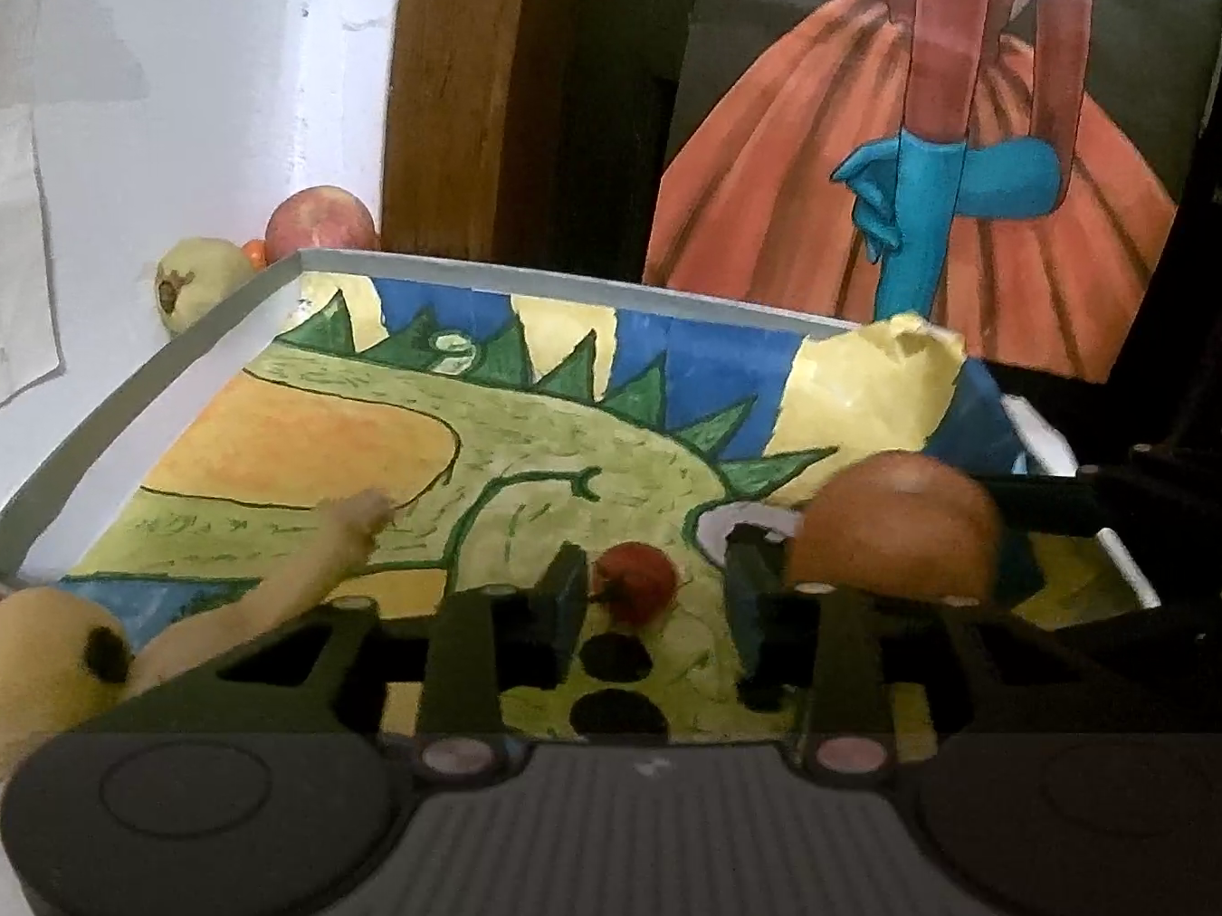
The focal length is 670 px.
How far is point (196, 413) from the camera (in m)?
0.231
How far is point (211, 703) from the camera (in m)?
0.059
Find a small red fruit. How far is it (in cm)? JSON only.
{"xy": [636, 581], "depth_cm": 18.7}
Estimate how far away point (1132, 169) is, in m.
0.581
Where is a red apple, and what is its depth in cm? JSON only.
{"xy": [319, 217], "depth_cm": 33.0}
